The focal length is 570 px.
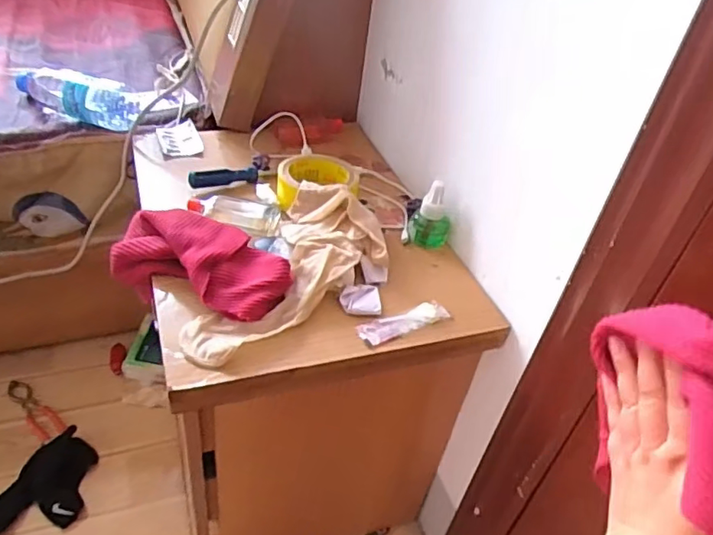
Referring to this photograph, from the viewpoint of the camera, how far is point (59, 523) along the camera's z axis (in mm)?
840

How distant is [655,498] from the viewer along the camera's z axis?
356 mm

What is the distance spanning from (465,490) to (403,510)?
200 millimetres

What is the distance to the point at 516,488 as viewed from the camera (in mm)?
604

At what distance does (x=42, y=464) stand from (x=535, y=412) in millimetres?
784

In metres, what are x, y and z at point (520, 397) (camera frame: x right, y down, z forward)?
(0.161, 0.128, 0.571)

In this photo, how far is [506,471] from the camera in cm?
61.7

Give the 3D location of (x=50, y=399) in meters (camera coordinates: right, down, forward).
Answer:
(-0.563, 0.242, 1.028)

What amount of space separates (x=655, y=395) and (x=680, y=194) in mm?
129

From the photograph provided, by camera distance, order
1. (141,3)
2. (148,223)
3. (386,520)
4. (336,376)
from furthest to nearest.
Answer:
(141,3) > (386,520) > (148,223) > (336,376)

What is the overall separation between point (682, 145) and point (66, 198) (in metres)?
0.816

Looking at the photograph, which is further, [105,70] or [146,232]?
[105,70]

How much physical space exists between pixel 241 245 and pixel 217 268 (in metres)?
0.042

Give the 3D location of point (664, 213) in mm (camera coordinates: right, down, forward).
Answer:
(203, -36, 388)

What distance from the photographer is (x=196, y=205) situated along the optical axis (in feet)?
2.166

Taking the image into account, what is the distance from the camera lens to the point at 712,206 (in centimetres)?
35.1

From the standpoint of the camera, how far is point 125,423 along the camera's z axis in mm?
971

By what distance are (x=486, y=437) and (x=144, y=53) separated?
2.778 feet

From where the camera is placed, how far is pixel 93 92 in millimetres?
758

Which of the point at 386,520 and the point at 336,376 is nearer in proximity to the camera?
the point at 336,376

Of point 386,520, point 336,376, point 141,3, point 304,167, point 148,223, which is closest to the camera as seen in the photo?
point 336,376

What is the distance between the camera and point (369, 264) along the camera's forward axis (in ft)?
2.000
